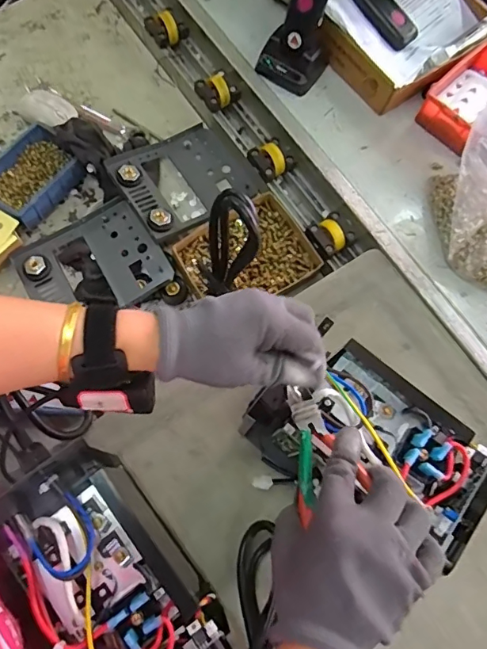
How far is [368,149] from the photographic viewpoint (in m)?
0.68

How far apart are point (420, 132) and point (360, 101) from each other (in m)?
0.10

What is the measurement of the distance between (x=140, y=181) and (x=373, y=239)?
342 mm

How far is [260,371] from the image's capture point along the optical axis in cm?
32.9

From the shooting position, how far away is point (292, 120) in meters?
0.70

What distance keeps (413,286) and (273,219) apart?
0.21 meters

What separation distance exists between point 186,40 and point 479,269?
1.844 feet

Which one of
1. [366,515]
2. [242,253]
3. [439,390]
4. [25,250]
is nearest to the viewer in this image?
[366,515]

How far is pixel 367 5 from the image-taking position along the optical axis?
688 mm

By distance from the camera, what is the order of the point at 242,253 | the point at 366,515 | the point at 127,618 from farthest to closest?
the point at 242,253 → the point at 127,618 → the point at 366,515

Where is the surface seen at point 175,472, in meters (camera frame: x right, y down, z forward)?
(-0.077, 0.166, 0.527)

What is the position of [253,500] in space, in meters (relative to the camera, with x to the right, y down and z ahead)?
(0.010, 0.191, 0.517)

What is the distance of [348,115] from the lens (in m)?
0.69

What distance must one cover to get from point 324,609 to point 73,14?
3.073 feet

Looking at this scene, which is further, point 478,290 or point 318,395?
point 478,290

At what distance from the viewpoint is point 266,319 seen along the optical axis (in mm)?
318

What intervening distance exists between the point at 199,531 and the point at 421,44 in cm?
74.1

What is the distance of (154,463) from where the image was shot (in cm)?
52.8

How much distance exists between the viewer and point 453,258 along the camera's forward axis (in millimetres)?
609

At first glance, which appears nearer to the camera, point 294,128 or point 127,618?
point 127,618

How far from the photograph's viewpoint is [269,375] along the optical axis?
0.33 metres

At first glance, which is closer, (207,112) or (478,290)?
(478,290)

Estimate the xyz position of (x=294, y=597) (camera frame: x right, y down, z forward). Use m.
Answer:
(0.032, 0.173, 0.303)
